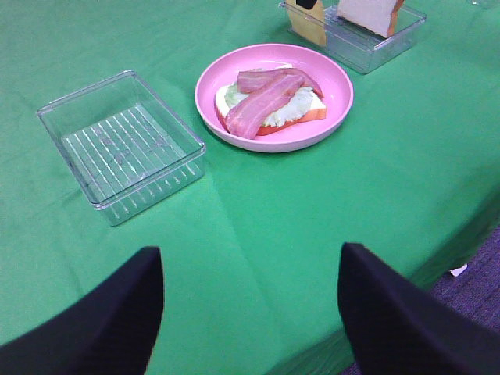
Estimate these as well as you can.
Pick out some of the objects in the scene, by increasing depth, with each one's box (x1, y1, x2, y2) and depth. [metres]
- bacon slice: [225, 74, 304, 139]; 0.481 m
- clear plastic tray: [38, 71, 205, 225]; 0.496 m
- bread slice: [215, 85, 327, 136]; 0.502 m
- bacon slice: [237, 68, 323, 98]; 0.527 m
- pink plate: [195, 44, 354, 152]; 0.538 m
- clear plastic tray: [280, 0, 426, 73]; 0.563 m

